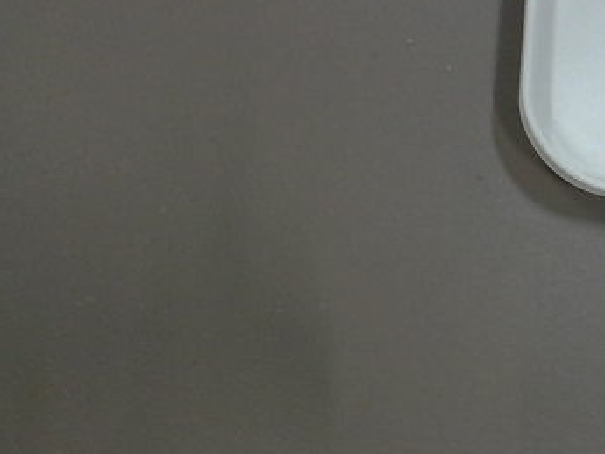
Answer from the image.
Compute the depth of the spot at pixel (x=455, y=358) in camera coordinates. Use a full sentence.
The spot at pixel (x=455, y=358) appears at a camera distance of 267 mm.
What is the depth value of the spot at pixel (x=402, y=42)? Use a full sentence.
In camera coordinates, the spot at pixel (x=402, y=42) has a depth of 302 mm.
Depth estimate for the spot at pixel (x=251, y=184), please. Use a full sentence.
From the lens, the spot at pixel (x=251, y=184) is about 279 mm away.
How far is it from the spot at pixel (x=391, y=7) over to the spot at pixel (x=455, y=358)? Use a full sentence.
Going straight from the spot at pixel (x=391, y=7) to the spot at pixel (x=455, y=358) covers 133 mm.
